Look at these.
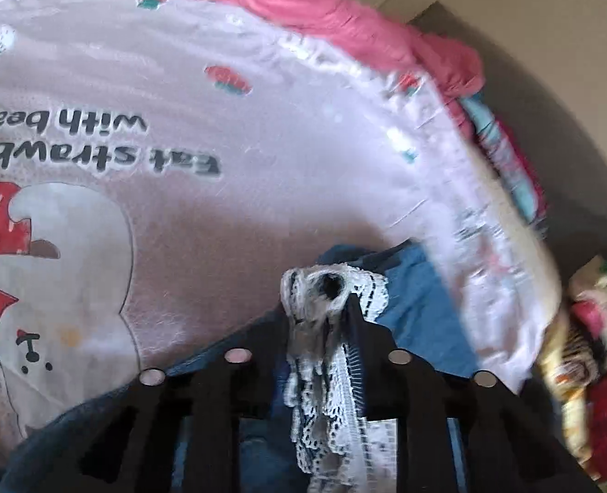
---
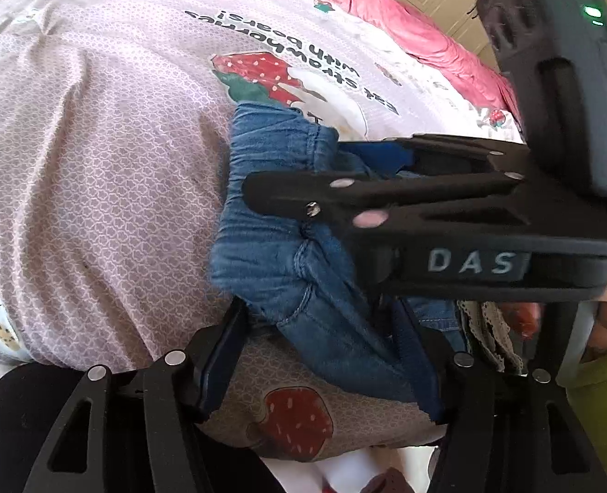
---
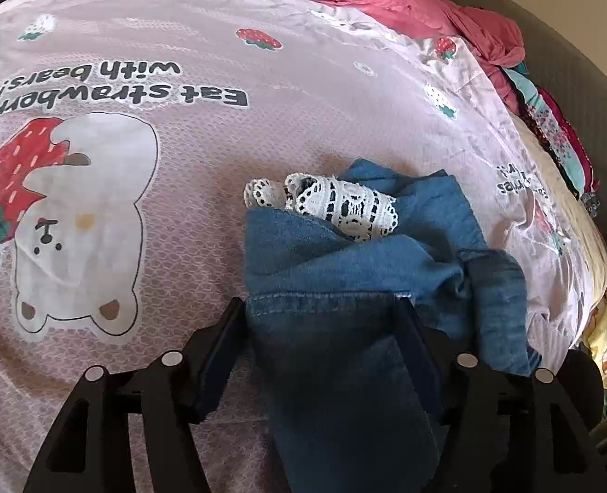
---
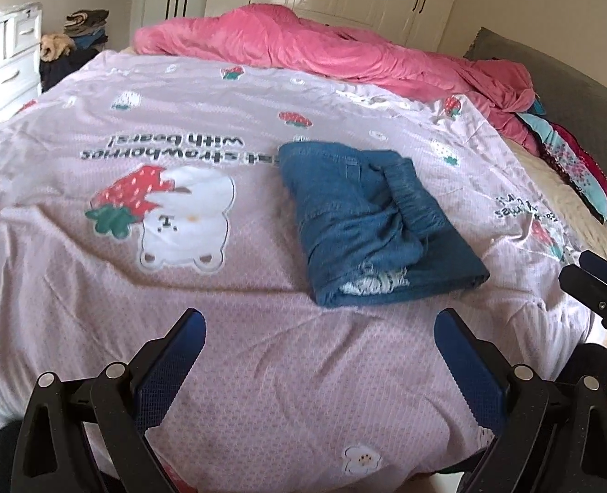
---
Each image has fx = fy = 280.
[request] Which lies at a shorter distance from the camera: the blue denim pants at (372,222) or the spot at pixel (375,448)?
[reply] the spot at pixel (375,448)
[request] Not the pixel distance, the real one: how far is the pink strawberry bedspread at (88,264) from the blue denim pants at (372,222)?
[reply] approximately 22.5 centimetres
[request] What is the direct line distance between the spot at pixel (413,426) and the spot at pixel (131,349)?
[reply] approximately 19.7 centimetres
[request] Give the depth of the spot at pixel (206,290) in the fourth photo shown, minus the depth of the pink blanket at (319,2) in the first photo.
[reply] -33.9 centimetres
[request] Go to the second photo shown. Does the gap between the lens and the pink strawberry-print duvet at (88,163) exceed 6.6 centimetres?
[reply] yes
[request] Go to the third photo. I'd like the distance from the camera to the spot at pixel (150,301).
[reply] approximately 10.9 centimetres
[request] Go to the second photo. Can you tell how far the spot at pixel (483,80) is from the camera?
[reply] approximately 81.9 centimetres
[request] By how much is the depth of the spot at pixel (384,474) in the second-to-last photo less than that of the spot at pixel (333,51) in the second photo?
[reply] 23.2 centimetres
